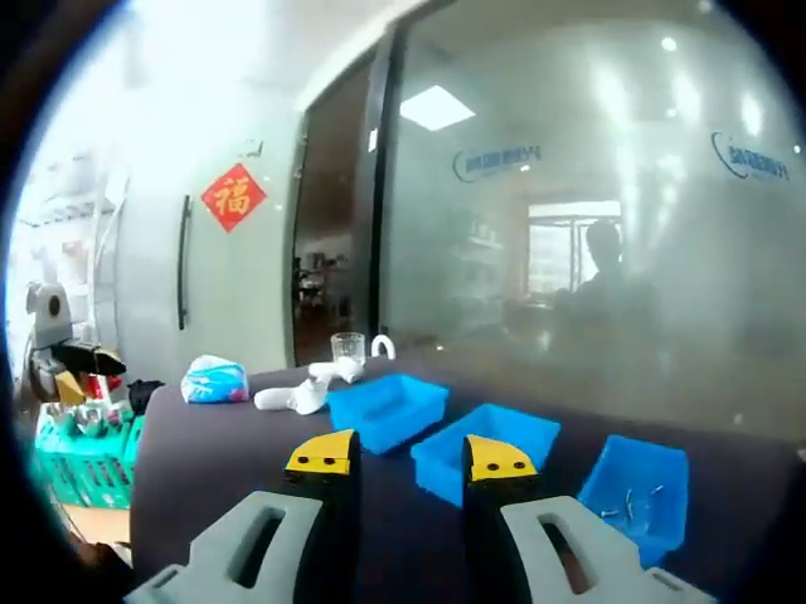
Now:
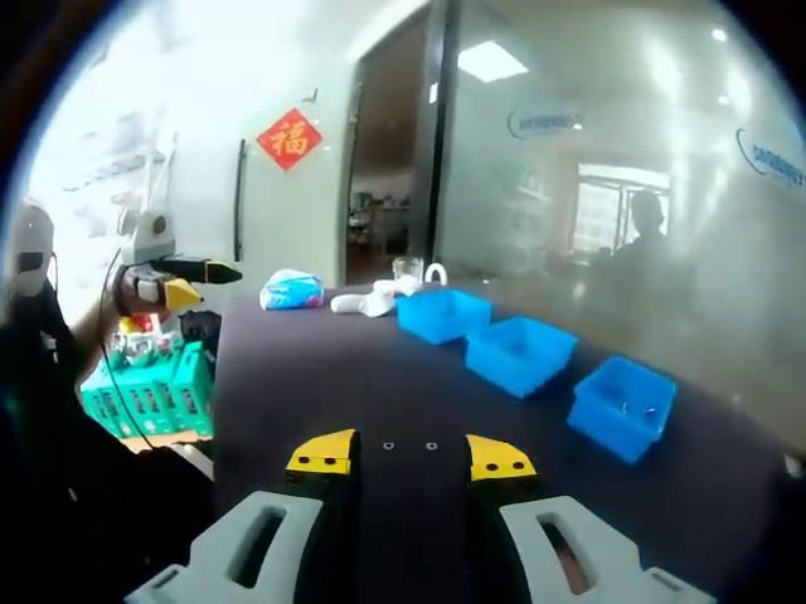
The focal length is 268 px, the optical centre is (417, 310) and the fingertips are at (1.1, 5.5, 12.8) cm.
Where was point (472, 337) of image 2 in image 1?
[421, 453]
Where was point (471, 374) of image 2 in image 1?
[426, 497]
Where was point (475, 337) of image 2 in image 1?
[426, 454]
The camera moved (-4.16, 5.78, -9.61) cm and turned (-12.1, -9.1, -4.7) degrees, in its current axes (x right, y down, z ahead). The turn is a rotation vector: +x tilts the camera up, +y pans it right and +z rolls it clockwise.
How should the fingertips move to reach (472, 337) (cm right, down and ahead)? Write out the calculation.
In image 1: (421, 453)
Lens distortion: too large to triangulate
Estimated depth ≈ 37.1 cm
Right of the camera ≈ 7.9 cm
Down from the camera ≈ 3.9 cm
From the fingertips = (right, down, depth) - fingertips = (7.9, 3.9, 37.1) - (1.1, 5.5, 12.8) = (6.8, -1.6, 24.3) cm
Is that point where the fingertips would close? no
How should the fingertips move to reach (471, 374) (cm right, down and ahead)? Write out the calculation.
In image 1: (426, 497)
Lens distortion: too large to triangulate
Estimated depth ≈ 36.4 cm
Right of the camera ≈ 7.7 cm
Down from the camera ≈ 9.0 cm
From the fingertips = (right, down, depth) - fingertips = (7.7, 9.0, 36.4) - (1.1, 5.5, 12.8) = (6.6, 3.5, 23.6) cm
Is that point where the fingertips would close? no
